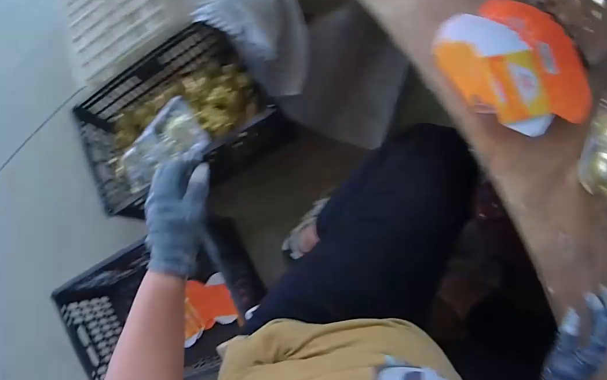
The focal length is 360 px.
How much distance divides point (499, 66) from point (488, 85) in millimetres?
29

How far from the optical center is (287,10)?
2.626 ft

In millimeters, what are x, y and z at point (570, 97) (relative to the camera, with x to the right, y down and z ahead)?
(352, -114, 359)

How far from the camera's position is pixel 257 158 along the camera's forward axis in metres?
0.915

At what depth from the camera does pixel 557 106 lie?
14.09 inches

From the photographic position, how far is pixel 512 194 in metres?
0.376

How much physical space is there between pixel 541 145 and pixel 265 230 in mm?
740

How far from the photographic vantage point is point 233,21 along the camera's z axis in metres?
0.689

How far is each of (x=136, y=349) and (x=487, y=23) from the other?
1.865 ft

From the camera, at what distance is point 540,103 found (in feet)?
1.173

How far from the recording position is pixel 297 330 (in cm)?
40.3

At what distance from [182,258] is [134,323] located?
9.7 cm

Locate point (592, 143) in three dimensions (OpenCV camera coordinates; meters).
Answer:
(0.375, -0.055, 0.344)

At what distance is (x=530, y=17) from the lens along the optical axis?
361 mm

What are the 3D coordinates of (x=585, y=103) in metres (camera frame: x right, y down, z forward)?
(0.385, -0.111, 0.360)

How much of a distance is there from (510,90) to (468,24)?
10.0 cm

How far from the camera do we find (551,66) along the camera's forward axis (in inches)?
13.87
